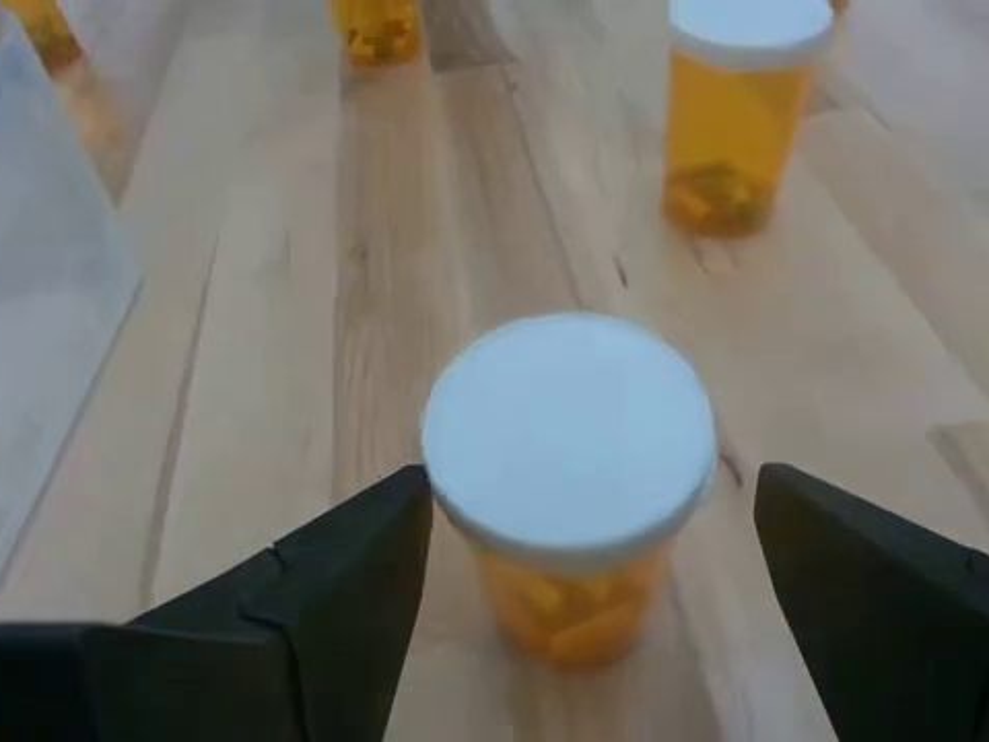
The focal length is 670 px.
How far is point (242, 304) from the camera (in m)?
0.223
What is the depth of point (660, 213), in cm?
23.7
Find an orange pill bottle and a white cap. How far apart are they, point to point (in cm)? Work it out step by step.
Orange pill bottle: at (746, 42), depth ≈ 17.5 cm
White cap: at (567, 435), depth ≈ 10.0 cm
Offset in the image plane ≈ 11.0 cm
Depth offset = 17.5 − 10.0 = 7.5 cm
Distance = √(offset in the image plane² + depth offset²) = √(11.0² + 7.5²) = 13.3 cm
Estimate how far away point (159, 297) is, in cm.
22.8
